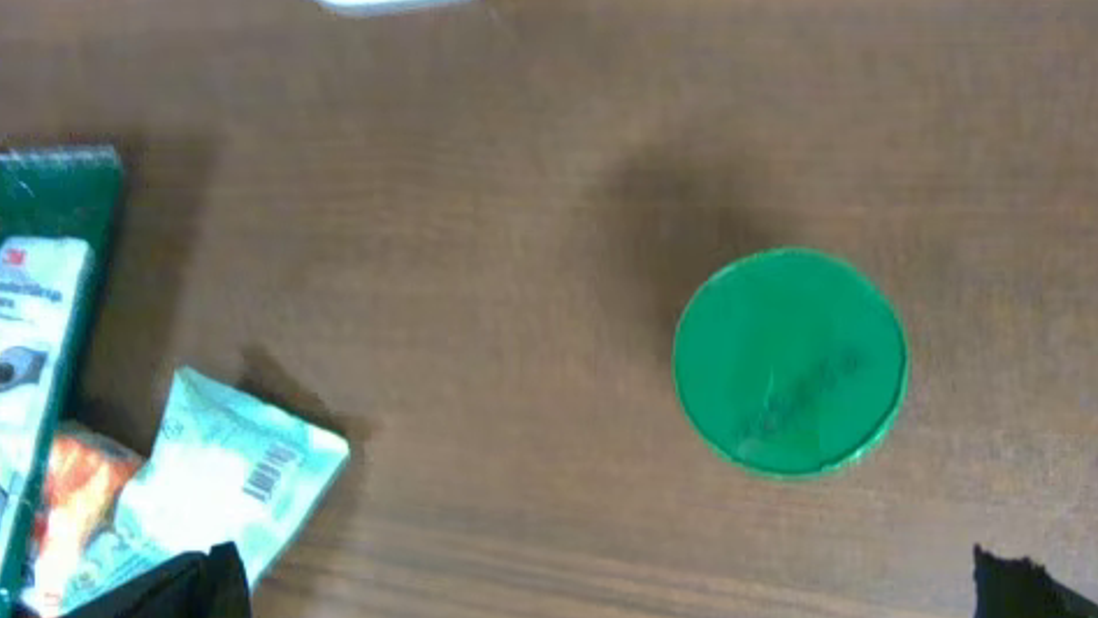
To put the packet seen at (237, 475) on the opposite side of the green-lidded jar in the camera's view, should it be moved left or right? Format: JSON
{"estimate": "right"}
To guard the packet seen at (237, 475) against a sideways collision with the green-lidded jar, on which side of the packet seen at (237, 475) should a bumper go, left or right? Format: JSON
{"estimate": "right"}
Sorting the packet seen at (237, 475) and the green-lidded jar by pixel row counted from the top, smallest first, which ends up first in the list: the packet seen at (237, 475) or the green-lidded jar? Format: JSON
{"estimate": "the green-lidded jar"}
